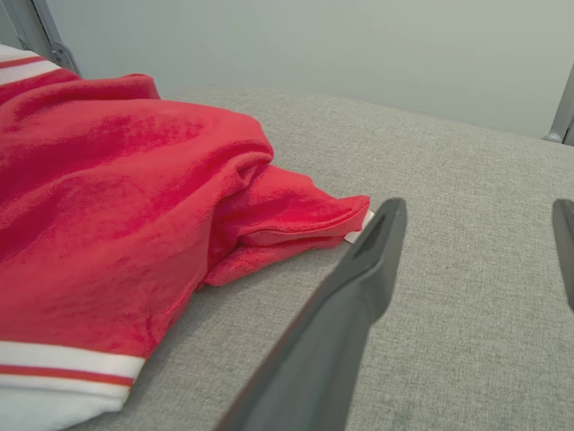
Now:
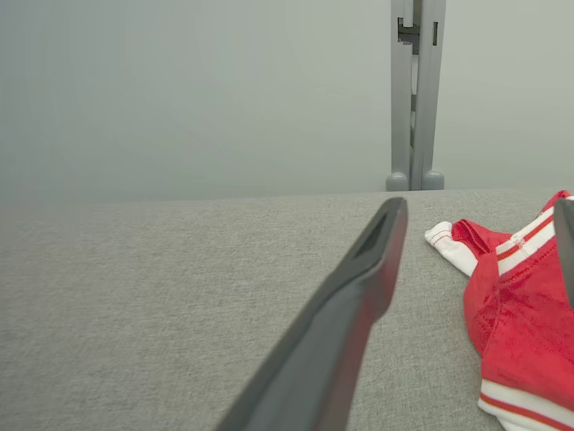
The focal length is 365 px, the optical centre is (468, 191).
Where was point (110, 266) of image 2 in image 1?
[387, 147]
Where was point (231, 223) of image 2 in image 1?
[462, 138]
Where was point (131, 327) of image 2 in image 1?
[416, 192]
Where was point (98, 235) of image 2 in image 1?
[370, 123]
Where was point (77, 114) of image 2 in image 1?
[321, 27]
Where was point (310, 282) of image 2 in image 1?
[535, 198]
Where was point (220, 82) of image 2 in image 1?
[435, 22]
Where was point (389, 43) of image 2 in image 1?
out of view
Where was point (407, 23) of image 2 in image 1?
out of view
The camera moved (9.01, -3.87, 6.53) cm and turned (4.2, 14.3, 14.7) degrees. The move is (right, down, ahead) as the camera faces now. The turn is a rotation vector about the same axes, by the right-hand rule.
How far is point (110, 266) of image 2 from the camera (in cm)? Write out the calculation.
Same point in image 1: (387, 147)
Lens distortion: too large to triangulate
Depth by eye ≈ 24.2 cm
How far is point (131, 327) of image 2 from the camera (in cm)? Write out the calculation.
Same point in image 1: (416, 192)
Lens distortion: too large to triangulate
Depth by eye ≈ 20.3 cm
